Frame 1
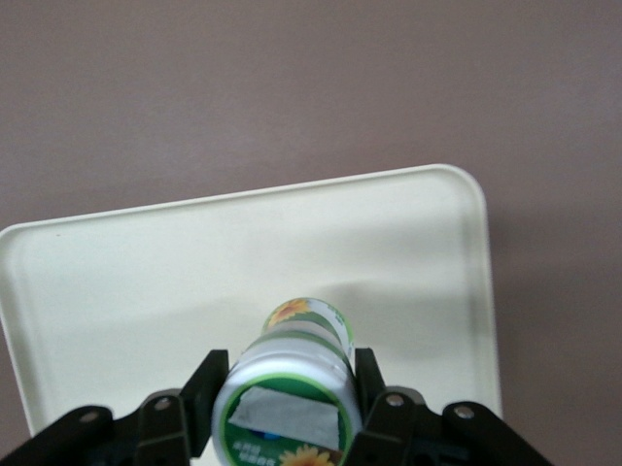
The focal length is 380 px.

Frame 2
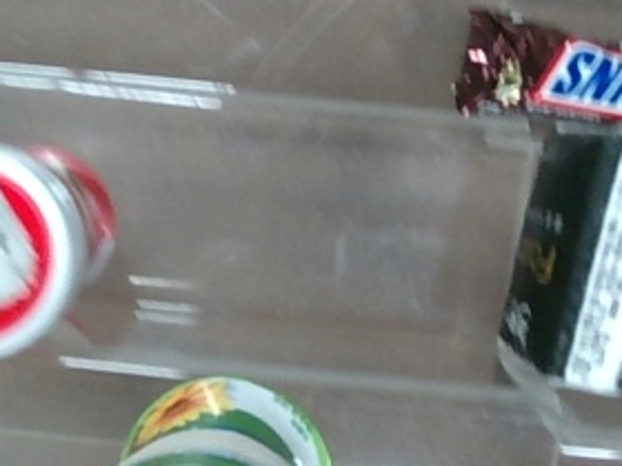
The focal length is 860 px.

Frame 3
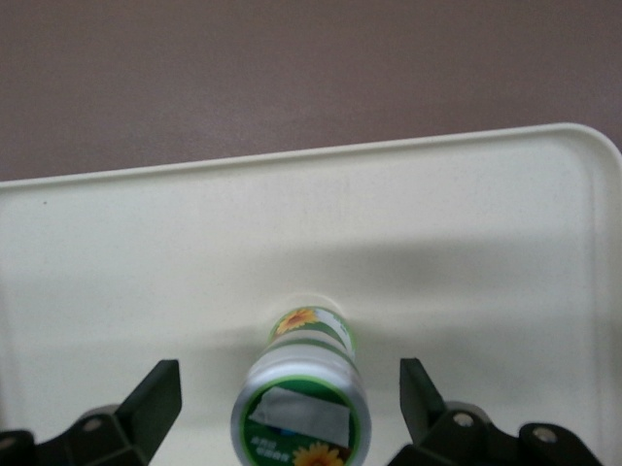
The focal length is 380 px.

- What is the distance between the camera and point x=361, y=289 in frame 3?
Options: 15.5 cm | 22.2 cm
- 22.2 cm
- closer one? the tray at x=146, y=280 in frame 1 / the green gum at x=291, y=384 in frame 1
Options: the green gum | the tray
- the green gum
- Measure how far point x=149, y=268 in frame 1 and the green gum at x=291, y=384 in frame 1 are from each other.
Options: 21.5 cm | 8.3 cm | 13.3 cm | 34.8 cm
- 21.5 cm
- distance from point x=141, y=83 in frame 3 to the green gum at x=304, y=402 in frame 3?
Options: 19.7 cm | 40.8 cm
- 19.7 cm
